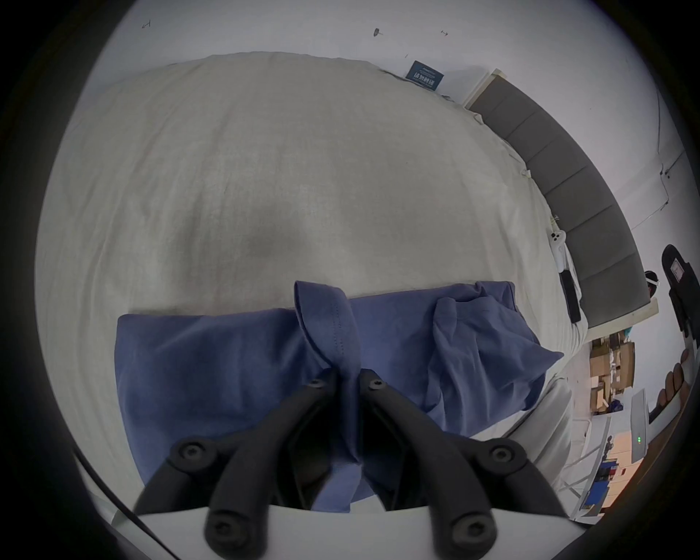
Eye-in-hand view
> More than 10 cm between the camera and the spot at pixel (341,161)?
Yep
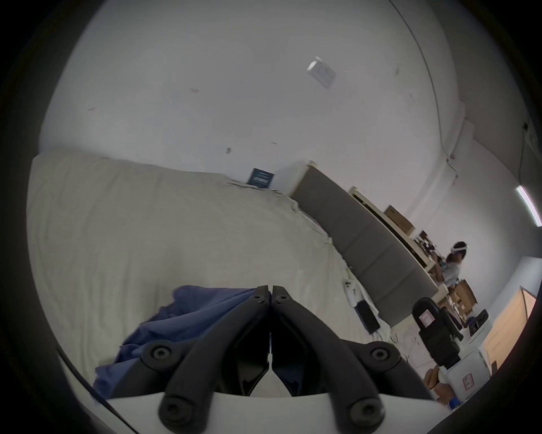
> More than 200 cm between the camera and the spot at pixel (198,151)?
Nope
